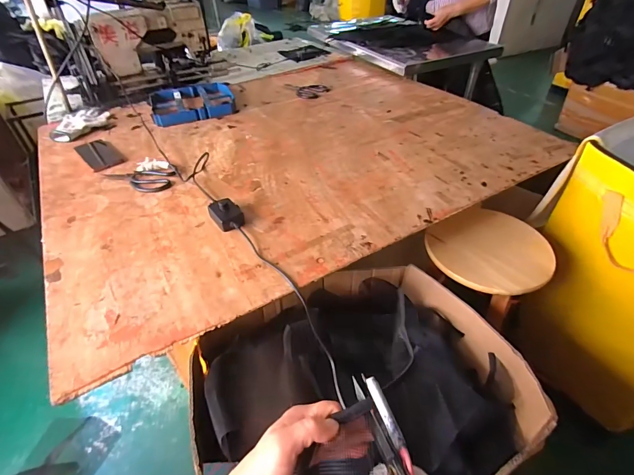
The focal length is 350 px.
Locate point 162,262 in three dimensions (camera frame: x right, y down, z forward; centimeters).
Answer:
(-27.5, 4.5, 61.9)

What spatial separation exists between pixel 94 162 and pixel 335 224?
1.082 m

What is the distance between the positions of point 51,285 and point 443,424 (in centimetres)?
70.0

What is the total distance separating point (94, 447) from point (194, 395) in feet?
2.624

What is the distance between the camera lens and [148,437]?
43.05 inches

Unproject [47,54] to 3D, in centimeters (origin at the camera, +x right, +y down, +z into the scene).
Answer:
(-83.8, -57.2, 108.0)

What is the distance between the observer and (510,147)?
90.7 centimetres

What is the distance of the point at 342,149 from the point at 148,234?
0.516 m

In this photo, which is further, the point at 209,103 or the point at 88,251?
the point at 209,103

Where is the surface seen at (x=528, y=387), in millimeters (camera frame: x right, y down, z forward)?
(362, 257, 595)

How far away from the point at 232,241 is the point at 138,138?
1.906ft

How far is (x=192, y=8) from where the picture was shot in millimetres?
1362

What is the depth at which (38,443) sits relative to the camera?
1.124 meters

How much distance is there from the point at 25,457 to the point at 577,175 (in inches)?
71.41

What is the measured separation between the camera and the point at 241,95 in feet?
4.100

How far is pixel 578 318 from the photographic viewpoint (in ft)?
3.069

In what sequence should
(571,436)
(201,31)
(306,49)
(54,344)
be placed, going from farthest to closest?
(306,49), (201,31), (571,436), (54,344)

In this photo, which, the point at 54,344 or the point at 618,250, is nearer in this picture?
the point at 54,344

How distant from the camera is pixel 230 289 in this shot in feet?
1.865

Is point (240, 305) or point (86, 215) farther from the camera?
point (86, 215)

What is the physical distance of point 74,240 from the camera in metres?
0.677

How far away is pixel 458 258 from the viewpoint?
0.804 meters

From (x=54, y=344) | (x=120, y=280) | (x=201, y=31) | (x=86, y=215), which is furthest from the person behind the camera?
(x=201, y=31)
